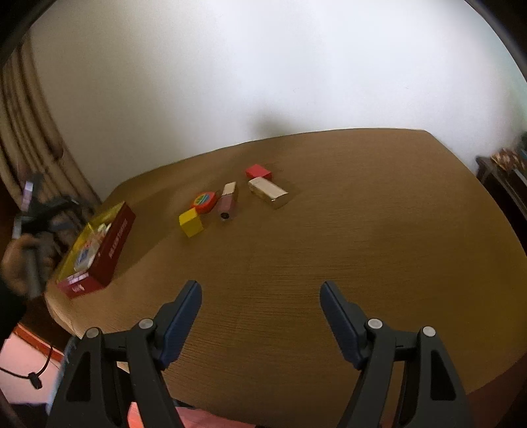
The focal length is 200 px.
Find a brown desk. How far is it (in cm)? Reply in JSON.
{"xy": [362, 237], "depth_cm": 23.5}
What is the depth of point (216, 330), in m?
0.200
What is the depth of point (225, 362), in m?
0.169
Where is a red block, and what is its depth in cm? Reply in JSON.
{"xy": [259, 172], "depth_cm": 39.8}
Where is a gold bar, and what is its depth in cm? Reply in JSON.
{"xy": [267, 192], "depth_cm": 32.8}
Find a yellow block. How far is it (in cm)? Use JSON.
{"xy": [191, 224], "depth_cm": 32.1}
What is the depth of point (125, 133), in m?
0.604
